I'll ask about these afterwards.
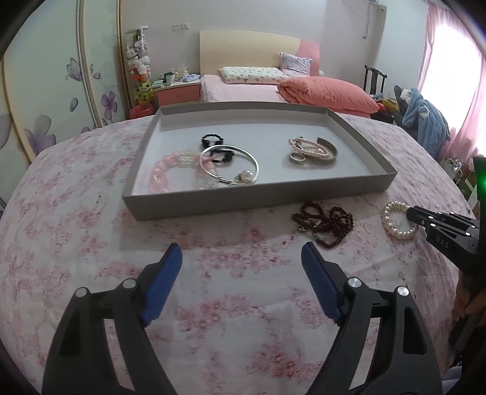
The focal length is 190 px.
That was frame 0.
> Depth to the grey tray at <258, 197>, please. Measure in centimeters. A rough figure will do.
Its depth is about 17 centimeters.
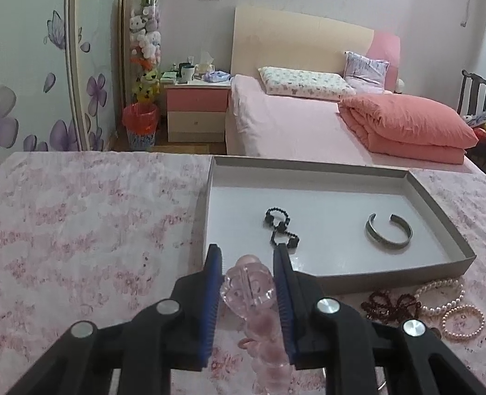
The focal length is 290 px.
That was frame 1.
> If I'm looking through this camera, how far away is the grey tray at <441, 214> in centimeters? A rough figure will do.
The depth is 34 centimeters.
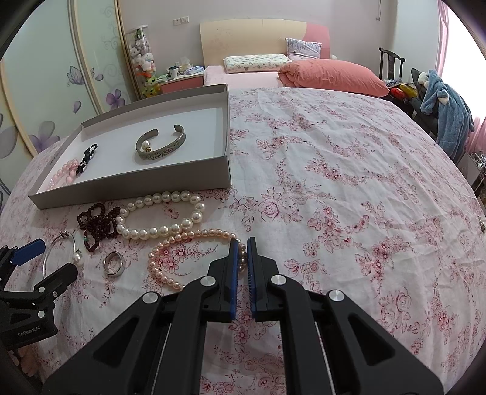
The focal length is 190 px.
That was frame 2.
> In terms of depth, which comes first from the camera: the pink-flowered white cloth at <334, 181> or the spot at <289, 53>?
The pink-flowered white cloth at <334, 181>.
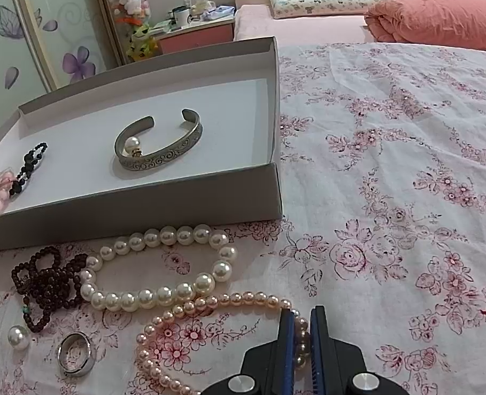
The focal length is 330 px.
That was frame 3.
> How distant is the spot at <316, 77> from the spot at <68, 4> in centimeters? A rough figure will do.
Best guess: 192 centimeters.
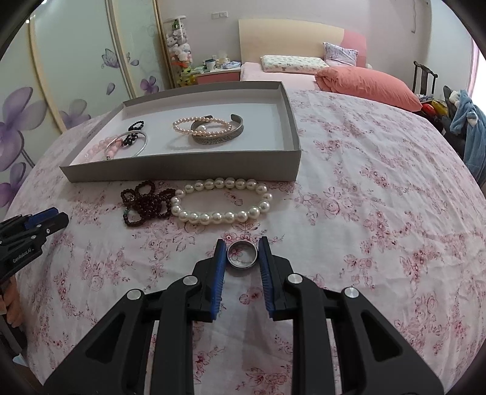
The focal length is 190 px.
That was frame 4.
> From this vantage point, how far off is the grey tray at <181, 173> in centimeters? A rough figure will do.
That's 17 centimeters.
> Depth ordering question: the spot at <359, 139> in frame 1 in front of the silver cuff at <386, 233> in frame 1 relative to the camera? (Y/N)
N.
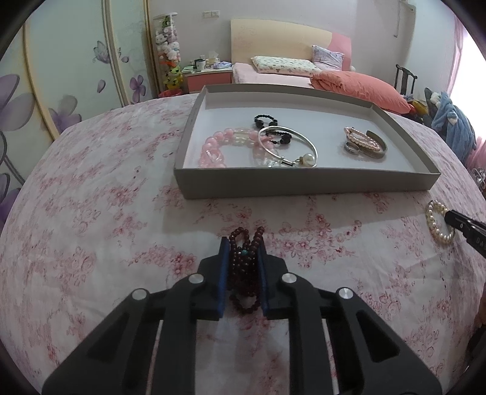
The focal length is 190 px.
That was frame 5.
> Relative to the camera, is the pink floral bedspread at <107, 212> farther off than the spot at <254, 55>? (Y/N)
N.
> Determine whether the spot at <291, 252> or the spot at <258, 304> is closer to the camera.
The spot at <258, 304>, I think.
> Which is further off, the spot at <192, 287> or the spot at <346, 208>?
The spot at <346, 208> is more distant.
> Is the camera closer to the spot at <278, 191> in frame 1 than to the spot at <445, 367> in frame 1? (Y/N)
N.
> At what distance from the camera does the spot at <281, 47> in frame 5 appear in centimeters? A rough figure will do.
Close to 153 centimeters.
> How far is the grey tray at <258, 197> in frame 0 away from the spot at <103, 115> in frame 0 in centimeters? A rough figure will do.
Looks like 169 centimeters.
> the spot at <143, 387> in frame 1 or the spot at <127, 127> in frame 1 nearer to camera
The spot at <143, 387> in frame 1, I think.
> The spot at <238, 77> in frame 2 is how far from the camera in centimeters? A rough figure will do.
Around 133 centimeters.
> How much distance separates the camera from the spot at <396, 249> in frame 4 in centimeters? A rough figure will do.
I'd estimate 11 centimeters.
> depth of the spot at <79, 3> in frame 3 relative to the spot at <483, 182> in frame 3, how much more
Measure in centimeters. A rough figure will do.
The spot at <79, 3> in frame 3 is farther by 143 centimeters.
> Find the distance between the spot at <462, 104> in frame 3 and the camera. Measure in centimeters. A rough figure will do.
I'd estimate 22 centimeters.
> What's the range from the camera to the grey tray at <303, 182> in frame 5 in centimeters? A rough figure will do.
Roughly 14 centimeters.
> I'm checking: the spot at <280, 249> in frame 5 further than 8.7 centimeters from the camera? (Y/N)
Y.
